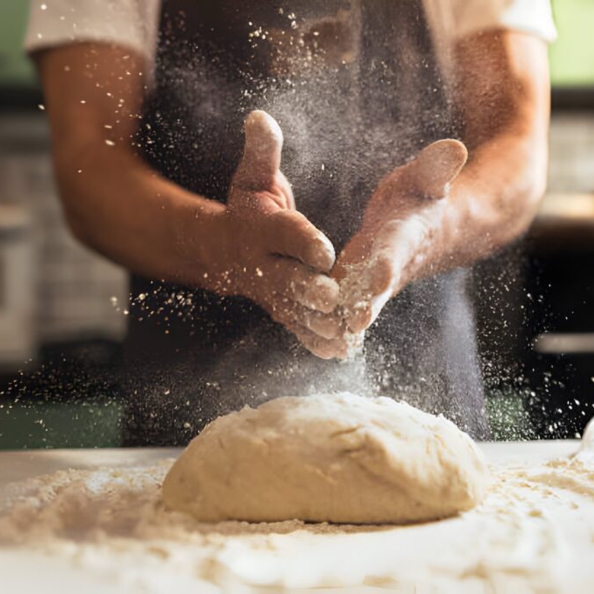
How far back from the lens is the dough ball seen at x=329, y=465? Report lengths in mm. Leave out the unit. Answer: 909
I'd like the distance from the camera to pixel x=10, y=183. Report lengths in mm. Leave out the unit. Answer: 1295
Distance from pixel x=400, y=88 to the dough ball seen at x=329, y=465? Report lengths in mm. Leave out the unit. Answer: 436
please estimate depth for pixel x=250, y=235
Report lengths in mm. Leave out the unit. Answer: 1104
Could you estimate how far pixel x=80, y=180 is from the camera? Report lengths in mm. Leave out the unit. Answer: 1218
